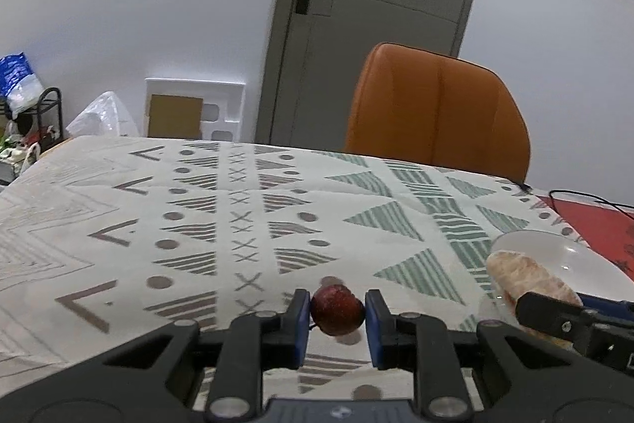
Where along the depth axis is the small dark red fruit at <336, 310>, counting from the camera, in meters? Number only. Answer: 0.132
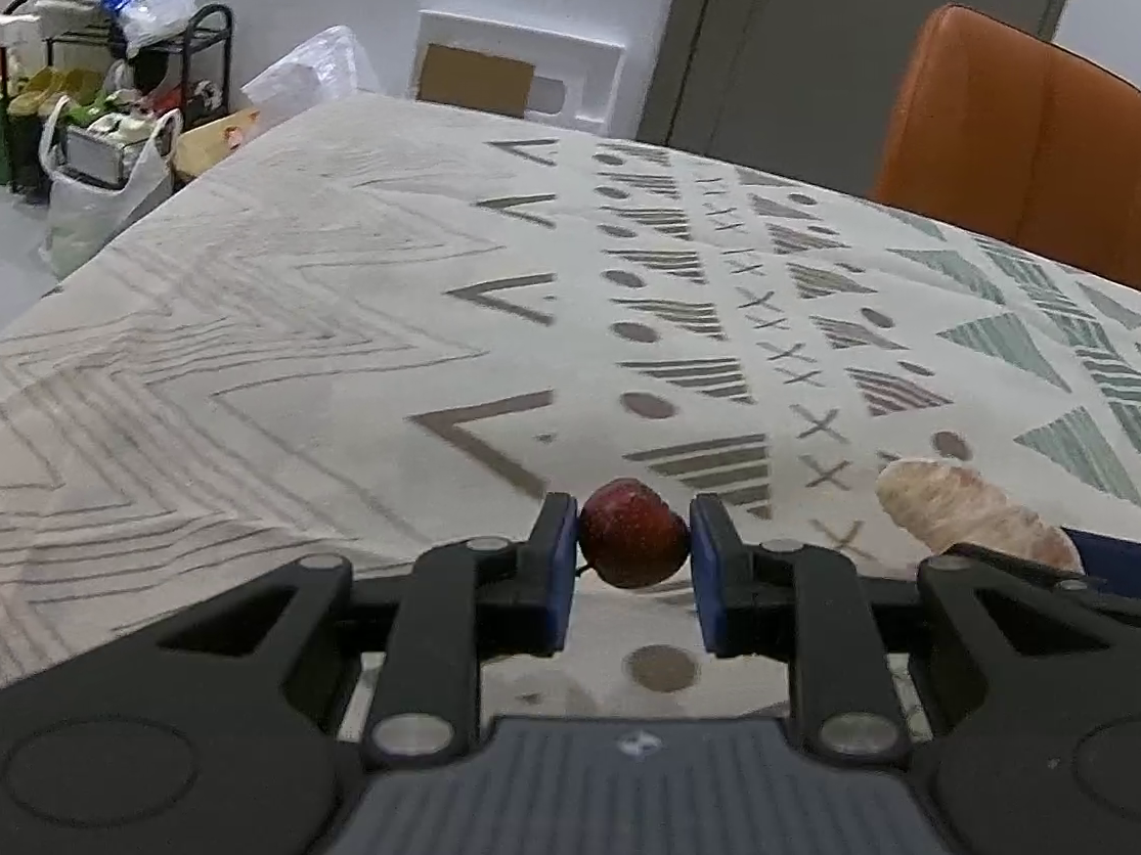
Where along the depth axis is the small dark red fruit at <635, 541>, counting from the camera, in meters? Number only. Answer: 0.132
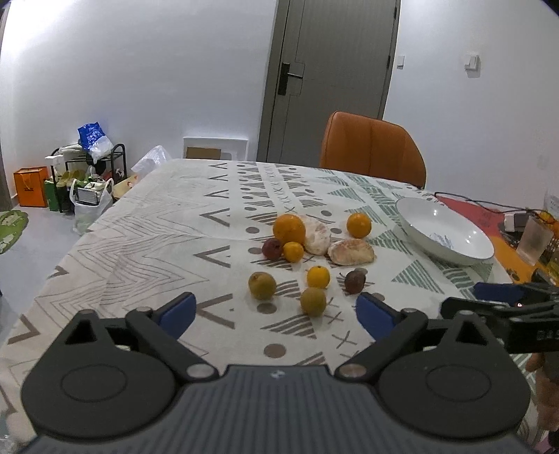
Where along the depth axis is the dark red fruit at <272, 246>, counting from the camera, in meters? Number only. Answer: 0.301
